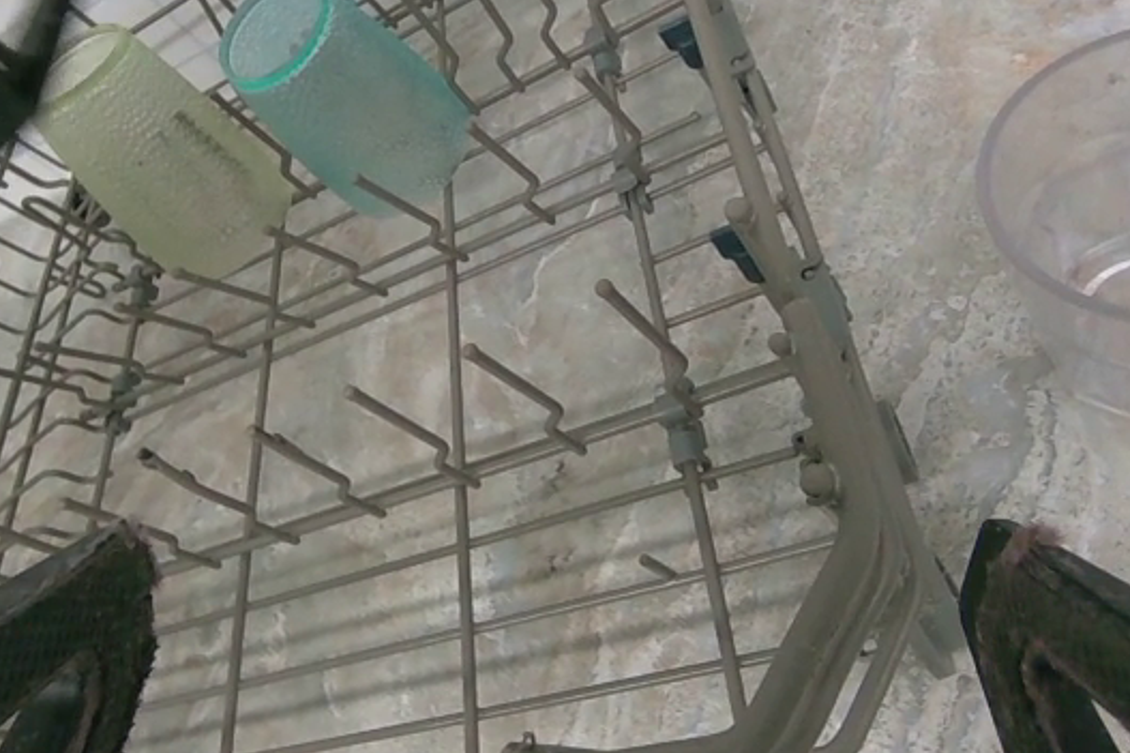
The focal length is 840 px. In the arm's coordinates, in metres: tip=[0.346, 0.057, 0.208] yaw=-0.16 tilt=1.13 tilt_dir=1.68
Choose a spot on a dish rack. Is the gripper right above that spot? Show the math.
Dish rack: pixel (532, 453)
Spot straight below the gripper: (897, 732)
Error right in the image ≈ -0.111 m
Error up in the image ≈ 0.101 m
Image right, in the arm's axes = (cos(yaw), sin(yaw)) = (cos(-0.16), sin(-0.16)) = (0.987, -0.159)
Image up, in the arm's axes = (-sin(yaw), cos(yaw)) = (0.159, 0.987)
Move = error right × image right + error up × image up = -0.111 × (0.987, -0.159) + 0.101 × (0.159, 0.987) = (-0.093, 0.117) m
Goal = tip + move = (0.346, 0.057) + (-0.093, 0.117) = (0.253, 0.174) m
Distance to move = √((-0.093)² + 0.117²) = 0.149 m
Lined up (within 0.02 m)? 0.149 ≥ 0.02, so no
